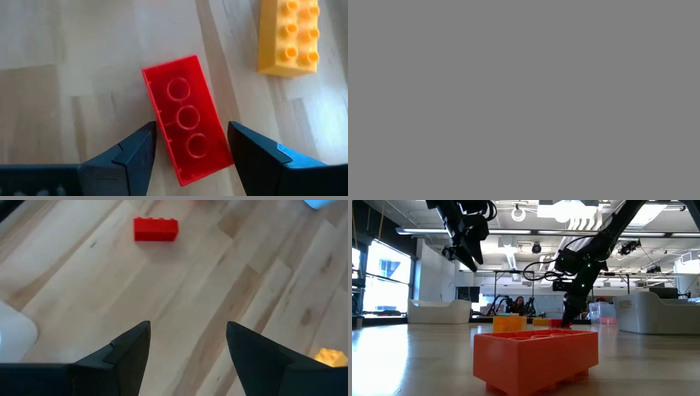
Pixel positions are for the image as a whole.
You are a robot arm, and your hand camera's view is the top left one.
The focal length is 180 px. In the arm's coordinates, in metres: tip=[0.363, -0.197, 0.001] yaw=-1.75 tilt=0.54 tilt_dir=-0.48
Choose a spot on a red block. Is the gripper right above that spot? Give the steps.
Red block: pixel (187, 117)
Going straight down, the gripper lands at: (194, 128)
Offset right in the image ≈ -0.007 m
Offset up in the image ≈ 0.006 m
Image right, in the arm's axes = (cos(yaw), sin(yaw)) = (cos(-1.75), sin(-1.75)) = (-0.178, -0.984)
Image up, in the arm's axes = (-sin(yaw), cos(yaw)) = (0.984, -0.178)
Move = offset right × image right + offset up × image up = -0.007 × (-0.178, -0.984) + 0.006 × (0.984, -0.178) = (0.007, 0.006) m
Goal = tip + move = (0.363, -0.197) + (0.007, 0.006) = (0.370, -0.191) m
Length of the move = √(0.007² + 0.006²) = 0.009 m
Lined up (within 0.02 m)? 0.009 < 0.02, so yes
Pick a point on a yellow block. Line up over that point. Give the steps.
Yellow block: pixel (287, 35)
Going straight down, the gripper lands at: (194, 128)
Offset right in the image ≈ 0.059 m
Offset up in the image ≈ 0.060 m
Image right, in the arm's axes = (cos(yaw), sin(yaw)) = (cos(-1.75), sin(-1.75)) = (-0.178, -0.984)
Image up, in the arm's axes = (-sin(yaw), cos(yaw)) = (0.984, -0.178)
Move = offset right × image right + offset up × image up = 0.059 × (-0.178, -0.984) + 0.060 × (0.984, -0.178) = (0.049, -0.069) m
Goal = tip + move = (0.363, -0.197) + (0.049, -0.069) = (0.412, -0.266) m
Length of the move = √(0.049² + (-0.069)²) = 0.085 m
Lined up before moving (within 0.02 m)? 0.085 ≥ 0.02, so no
